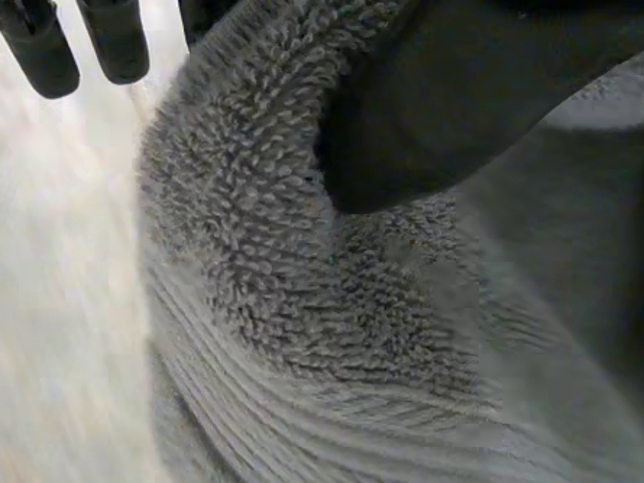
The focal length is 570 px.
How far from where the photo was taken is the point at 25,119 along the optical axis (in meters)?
0.616

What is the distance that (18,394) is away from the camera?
0.523 metres

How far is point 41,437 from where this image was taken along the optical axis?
1.698 ft

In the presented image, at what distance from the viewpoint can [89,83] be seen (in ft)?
2.159

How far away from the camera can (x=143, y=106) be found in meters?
0.673

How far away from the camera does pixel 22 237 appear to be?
0.571 metres

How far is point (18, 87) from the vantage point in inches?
24.72

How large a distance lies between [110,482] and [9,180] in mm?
328

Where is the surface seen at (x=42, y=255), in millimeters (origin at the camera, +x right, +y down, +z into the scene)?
(-289, 14, 572)

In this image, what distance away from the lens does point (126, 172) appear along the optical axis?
0.633 meters

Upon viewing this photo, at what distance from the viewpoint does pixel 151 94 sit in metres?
0.685

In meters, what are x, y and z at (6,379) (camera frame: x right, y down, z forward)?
(-0.300, 0.132, 0.523)

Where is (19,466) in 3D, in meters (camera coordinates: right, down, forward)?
(-0.277, 0.207, 0.503)

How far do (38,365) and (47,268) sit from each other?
0.099 metres
